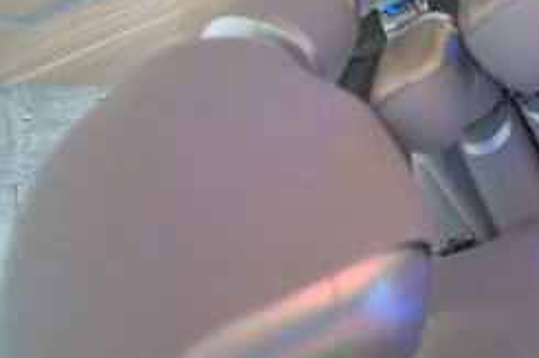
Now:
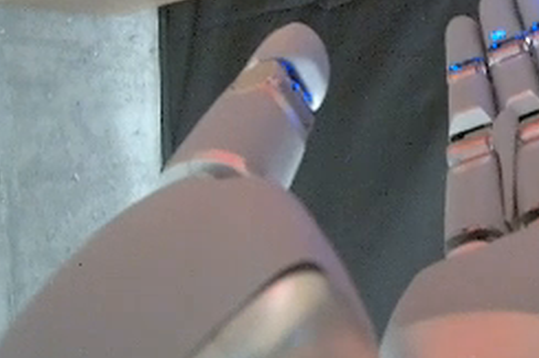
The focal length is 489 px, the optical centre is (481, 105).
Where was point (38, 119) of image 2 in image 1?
hidden
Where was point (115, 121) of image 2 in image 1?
hidden
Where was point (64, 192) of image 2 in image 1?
hidden
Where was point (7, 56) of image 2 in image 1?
[35, 145]
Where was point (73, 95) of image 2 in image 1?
hidden
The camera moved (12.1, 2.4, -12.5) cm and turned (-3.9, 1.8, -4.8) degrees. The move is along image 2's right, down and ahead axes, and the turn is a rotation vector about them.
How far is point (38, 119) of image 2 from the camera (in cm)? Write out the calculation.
Match in image 1: hidden, so can't triangulate
Estimated depth ≈ 73.0 cm
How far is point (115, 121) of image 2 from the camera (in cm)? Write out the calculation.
Match in image 1: hidden, so can't triangulate
Estimated depth ≈ 83.5 cm
